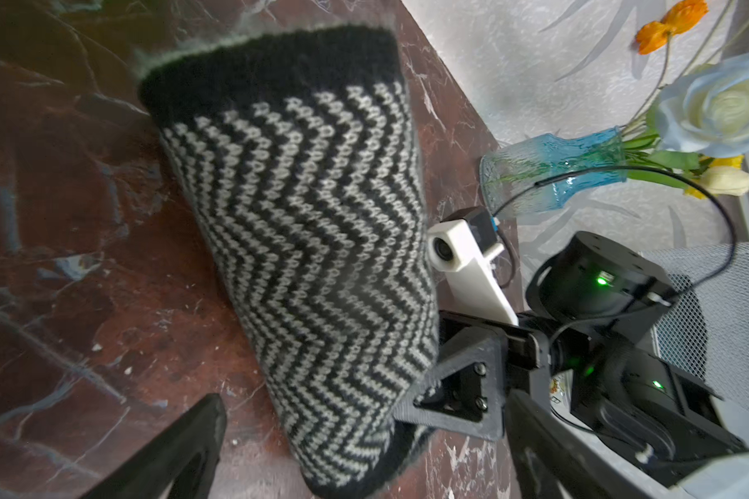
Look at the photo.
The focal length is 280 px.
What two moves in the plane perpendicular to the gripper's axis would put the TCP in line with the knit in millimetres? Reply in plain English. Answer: About 25 mm left and 82 mm up.
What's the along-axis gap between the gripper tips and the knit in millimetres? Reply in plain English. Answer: The knit: 33 mm.
